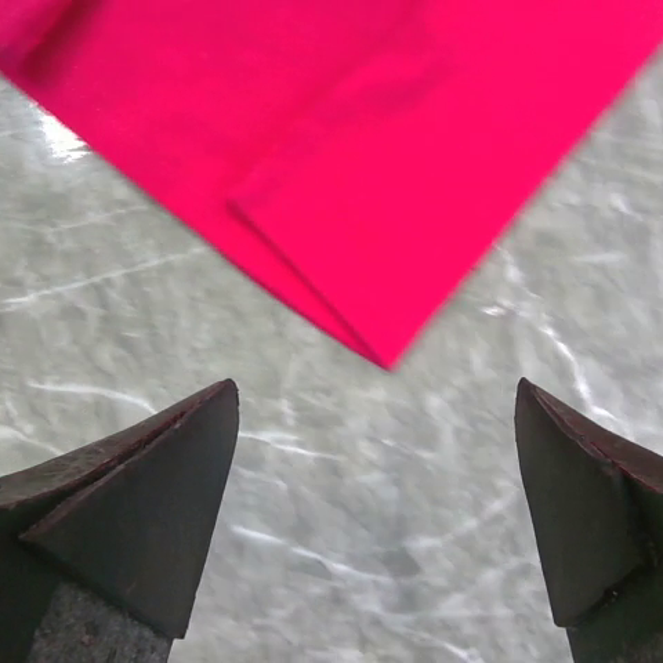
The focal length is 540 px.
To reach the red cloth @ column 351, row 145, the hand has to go left.
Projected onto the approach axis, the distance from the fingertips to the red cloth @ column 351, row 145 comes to thirteen centimetres.
